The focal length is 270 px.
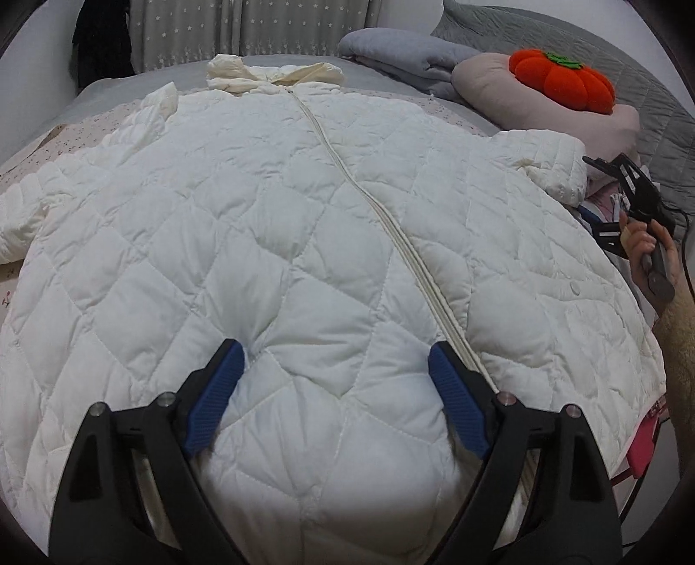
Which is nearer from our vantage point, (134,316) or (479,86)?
(134,316)

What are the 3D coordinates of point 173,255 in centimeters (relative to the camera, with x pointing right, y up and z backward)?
(-8.0, 1.3, -11.7)

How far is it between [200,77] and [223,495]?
860 mm

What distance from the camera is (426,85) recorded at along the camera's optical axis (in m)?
0.663

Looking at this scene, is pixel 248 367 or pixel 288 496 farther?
pixel 248 367

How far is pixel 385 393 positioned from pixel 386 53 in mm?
1104

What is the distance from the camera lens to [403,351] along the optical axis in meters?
0.104

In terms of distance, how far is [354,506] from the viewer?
2.66 inches

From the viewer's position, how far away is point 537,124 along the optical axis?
429mm

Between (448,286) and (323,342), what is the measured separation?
0.066 m

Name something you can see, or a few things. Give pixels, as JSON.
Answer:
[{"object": "white quilted coat", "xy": [304, 217]}]

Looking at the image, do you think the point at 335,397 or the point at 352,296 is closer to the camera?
the point at 335,397

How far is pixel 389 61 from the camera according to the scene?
0.723 metres

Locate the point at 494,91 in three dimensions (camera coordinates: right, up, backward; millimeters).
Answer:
(442, 527, -510)

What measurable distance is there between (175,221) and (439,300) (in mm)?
146

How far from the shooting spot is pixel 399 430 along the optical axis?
0.085 m

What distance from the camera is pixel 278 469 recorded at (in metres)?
0.072

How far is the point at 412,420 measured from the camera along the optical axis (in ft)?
0.284
